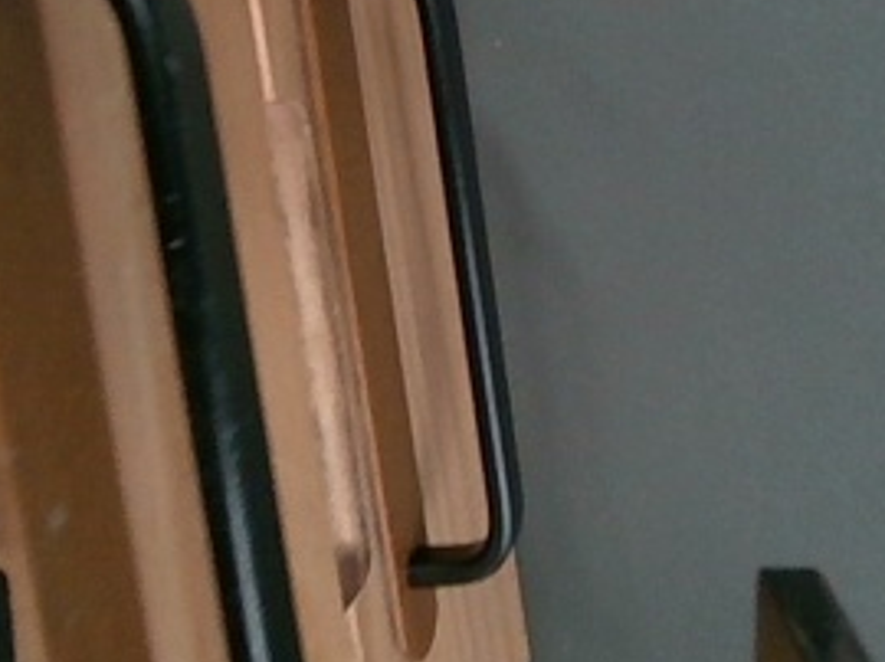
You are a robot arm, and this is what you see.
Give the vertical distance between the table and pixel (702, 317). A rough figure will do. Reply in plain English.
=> Its height is 0mm.
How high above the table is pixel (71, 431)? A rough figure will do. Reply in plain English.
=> It's 273mm up.
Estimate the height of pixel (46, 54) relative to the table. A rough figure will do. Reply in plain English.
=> Its height is 260mm.
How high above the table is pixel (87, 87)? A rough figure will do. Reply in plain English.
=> Its height is 251mm.
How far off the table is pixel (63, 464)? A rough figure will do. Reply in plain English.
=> It's 276mm up.
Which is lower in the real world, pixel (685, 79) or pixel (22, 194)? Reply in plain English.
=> It's pixel (685, 79).
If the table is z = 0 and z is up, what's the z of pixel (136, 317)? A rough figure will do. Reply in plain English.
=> It's 249mm up.
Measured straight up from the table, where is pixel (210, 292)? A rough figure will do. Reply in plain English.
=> Its height is 278mm.
